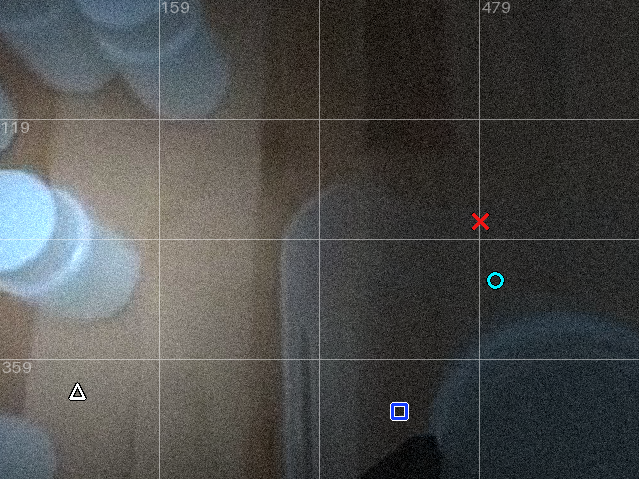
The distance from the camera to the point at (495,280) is 336 mm.
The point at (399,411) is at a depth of 325 mm.
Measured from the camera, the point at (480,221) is 345 mm away.
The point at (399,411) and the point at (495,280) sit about 67 mm from each other.
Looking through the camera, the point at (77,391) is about 347 mm away.
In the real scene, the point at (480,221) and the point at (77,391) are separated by 175 mm, point to point.
